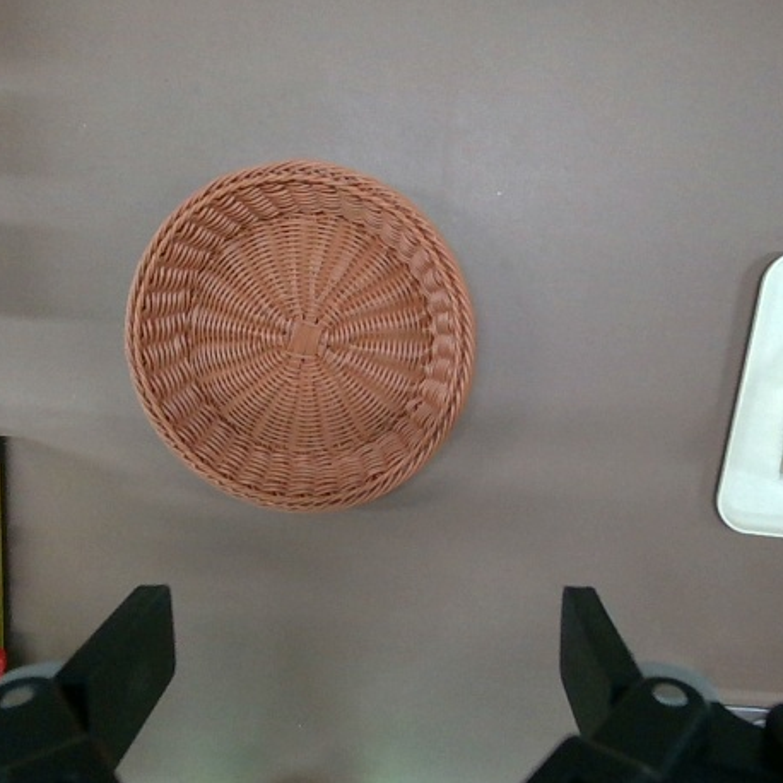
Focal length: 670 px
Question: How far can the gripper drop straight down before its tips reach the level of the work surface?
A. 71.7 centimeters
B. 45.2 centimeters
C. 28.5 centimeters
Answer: B. 45.2 centimeters

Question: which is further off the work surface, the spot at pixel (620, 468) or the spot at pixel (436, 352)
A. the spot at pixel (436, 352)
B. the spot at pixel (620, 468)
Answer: A. the spot at pixel (436, 352)

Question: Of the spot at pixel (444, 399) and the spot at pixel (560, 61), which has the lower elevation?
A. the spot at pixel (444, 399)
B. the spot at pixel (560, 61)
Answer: B. the spot at pixel (560, 61)

